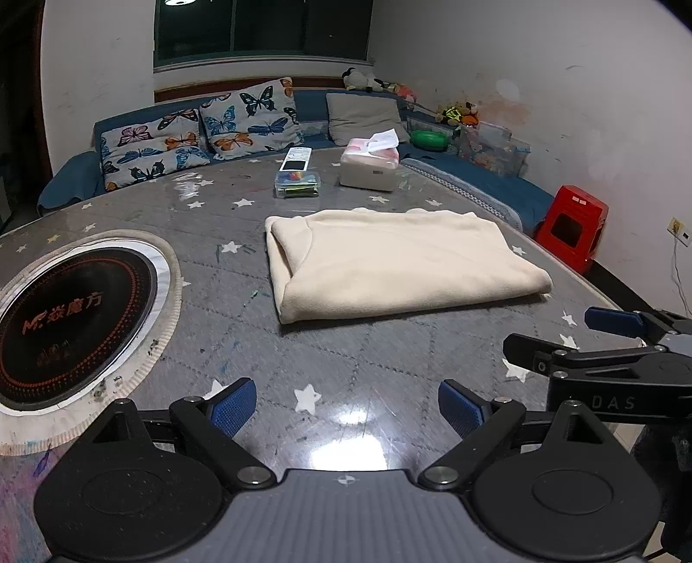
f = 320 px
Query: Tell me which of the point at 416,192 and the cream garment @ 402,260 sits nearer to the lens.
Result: cream garment @ 402,260
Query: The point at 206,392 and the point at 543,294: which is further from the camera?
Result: point at 543,294
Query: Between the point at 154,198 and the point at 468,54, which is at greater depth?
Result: point at 468,54
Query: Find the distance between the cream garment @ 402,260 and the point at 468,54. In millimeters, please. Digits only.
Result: 2518
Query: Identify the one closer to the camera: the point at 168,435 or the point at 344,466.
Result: point at 168,435
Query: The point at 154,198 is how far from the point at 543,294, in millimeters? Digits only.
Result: 565
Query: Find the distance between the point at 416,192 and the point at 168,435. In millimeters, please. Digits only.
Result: 502
